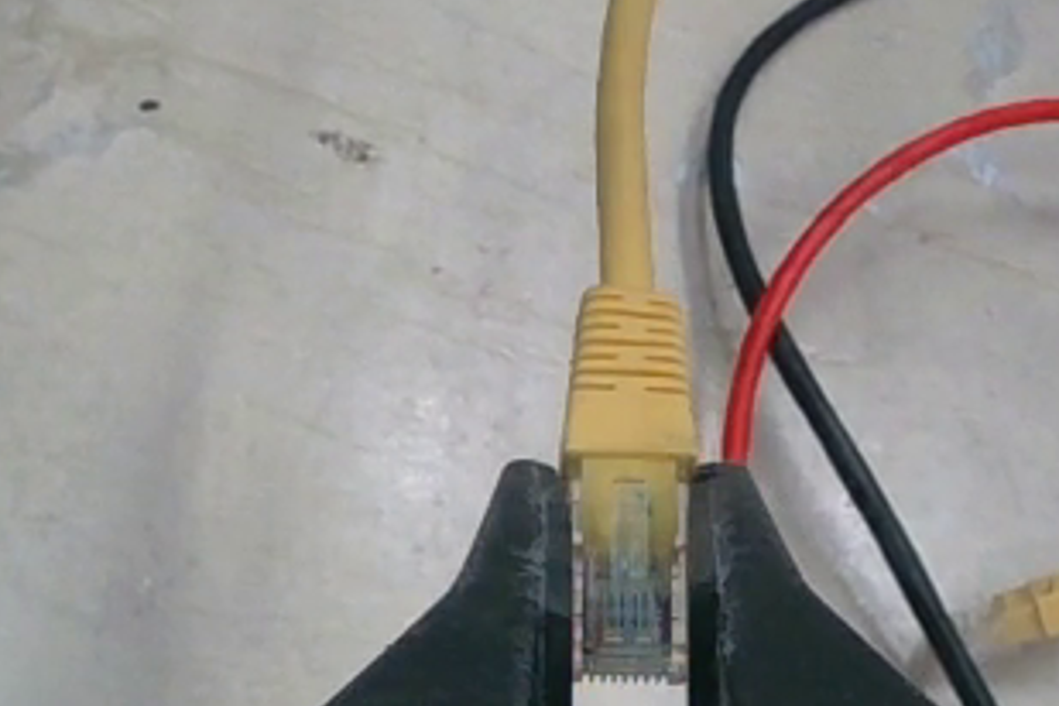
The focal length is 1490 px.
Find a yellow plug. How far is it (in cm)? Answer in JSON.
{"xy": [628, 409], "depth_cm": 14.5}
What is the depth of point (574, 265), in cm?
34.4
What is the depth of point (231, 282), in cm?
32.4
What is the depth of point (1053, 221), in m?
0.378
